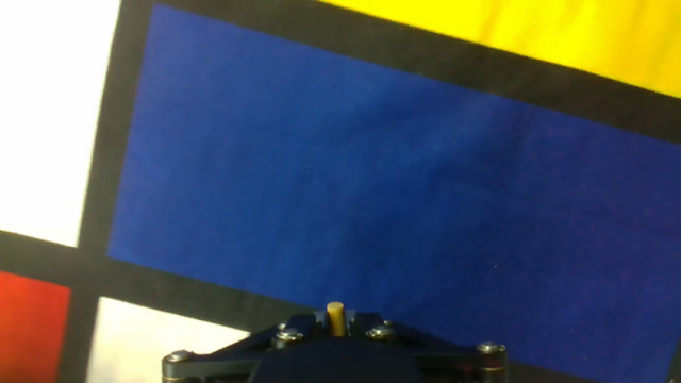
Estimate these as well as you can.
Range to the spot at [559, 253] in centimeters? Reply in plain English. The depth is 30.1 centimeters.
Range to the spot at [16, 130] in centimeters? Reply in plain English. The depth is 29.8 centimeters.
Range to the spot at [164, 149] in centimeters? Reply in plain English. The depth is 29.8 centimeters.
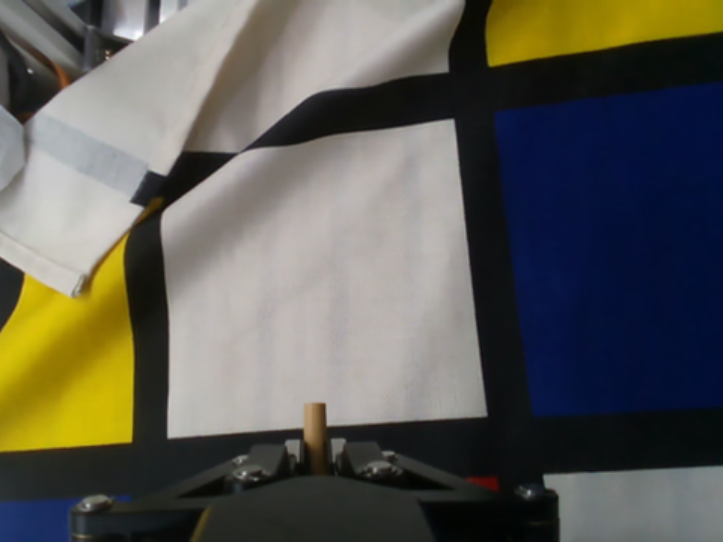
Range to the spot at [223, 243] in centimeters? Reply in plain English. The depth is 36.4 centimeters.
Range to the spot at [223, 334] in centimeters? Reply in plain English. The depth is 35.9 centimeters.
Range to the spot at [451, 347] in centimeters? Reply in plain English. The depth is 34.2 centimeters.
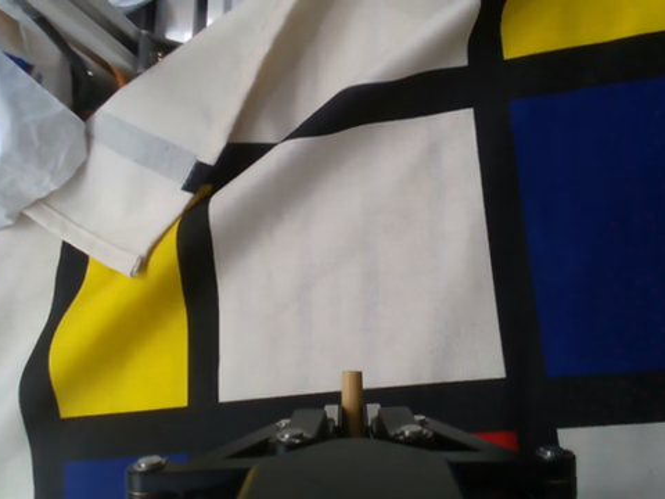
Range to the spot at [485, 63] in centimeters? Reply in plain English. The depth is 36.6 centimeters.
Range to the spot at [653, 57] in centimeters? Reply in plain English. The depth is 34.3 centimeters.
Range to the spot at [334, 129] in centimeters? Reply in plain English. The depth is 37.0 centimeters.
